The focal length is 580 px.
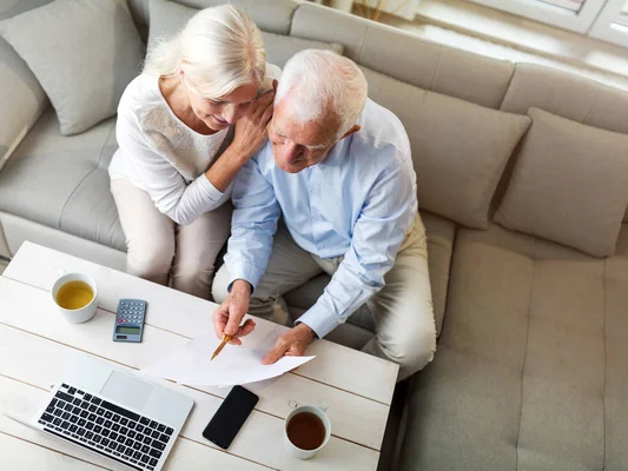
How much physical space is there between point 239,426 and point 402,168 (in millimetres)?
724

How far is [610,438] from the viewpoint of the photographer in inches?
66.0

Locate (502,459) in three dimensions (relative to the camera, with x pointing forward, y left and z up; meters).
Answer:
(1.60, -0.52, -0.62)

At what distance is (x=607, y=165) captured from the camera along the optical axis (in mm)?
1850

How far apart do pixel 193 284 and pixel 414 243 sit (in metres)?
0.69

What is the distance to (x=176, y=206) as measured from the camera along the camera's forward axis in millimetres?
1633

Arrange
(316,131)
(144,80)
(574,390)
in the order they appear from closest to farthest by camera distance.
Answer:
(316,131) < (144,80) < (574,390)

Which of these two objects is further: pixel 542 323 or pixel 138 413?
pixel 542 323

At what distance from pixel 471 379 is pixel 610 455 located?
0.43 m

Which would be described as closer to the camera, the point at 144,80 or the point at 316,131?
the point at 316,131

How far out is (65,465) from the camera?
1.22 meters

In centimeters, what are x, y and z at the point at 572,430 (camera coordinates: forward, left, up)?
(168, -75, -56)

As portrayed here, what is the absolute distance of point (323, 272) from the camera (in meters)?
1.85

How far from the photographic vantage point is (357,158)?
1.43 m

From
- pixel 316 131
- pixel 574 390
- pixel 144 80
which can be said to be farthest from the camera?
pixel 574 390

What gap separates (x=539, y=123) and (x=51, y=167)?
1567mm

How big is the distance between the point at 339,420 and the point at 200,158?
79cm

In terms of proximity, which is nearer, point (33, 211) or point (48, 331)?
point (48, 331)

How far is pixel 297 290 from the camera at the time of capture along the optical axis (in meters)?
1.82

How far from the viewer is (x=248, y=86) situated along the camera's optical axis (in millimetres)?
1265

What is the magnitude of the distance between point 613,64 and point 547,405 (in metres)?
1.58

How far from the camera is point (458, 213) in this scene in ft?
6.51

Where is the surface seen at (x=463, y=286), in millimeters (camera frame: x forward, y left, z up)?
(1920, -495, -170)
